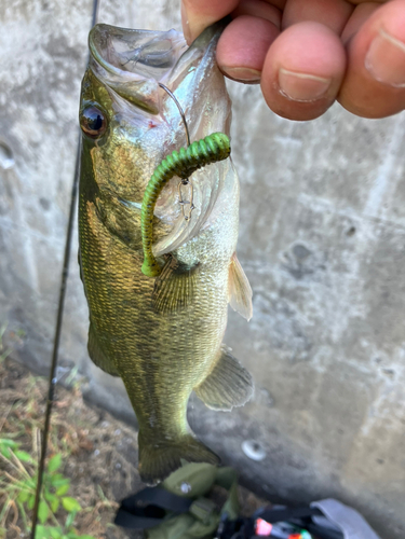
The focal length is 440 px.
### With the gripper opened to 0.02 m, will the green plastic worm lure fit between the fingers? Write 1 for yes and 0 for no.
1

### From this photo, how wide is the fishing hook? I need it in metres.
0.013 m

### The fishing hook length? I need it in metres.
0.043 m

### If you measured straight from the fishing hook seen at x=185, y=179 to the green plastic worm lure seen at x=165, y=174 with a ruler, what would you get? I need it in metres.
0.016 m

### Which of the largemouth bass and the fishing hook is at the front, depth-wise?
The fishing hook

